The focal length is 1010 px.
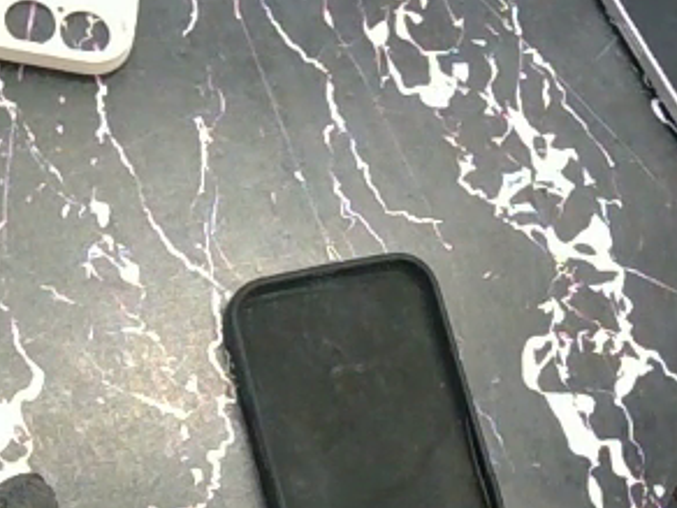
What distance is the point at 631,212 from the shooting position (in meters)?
0.392

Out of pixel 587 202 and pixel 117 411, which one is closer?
pixel 117 411

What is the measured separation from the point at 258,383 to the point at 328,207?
6.9cm

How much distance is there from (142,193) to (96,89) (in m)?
0.039

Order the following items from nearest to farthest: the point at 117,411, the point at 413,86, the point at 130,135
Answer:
1. the point at 117,411
2. the point at 130,135
3. the point at 413,86

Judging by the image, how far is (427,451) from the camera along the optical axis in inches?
13.40

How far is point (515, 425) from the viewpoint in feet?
1.160

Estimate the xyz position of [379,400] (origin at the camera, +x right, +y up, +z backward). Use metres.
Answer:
(0.014, -0.050, -0.341)

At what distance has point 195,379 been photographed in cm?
32.7

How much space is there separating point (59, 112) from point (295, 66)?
8.5 cm

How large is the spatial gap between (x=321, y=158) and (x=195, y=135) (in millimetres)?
44

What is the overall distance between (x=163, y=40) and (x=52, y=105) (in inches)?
1.79

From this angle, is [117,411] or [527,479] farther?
[527,479]

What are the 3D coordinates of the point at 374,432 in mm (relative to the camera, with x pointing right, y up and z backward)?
(12, -61, -337)

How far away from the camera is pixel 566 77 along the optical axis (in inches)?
15.82

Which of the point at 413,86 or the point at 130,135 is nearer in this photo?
the point at 130,135

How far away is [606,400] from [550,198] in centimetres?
7.9

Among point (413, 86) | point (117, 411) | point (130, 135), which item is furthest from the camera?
point (413, 86)

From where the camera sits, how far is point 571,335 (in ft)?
1.215

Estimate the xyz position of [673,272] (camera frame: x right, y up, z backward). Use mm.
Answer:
(131, -8, -390)

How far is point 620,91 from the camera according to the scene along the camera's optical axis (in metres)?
0.407

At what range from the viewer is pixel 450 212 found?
1.215ft

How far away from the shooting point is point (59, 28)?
0.345 m
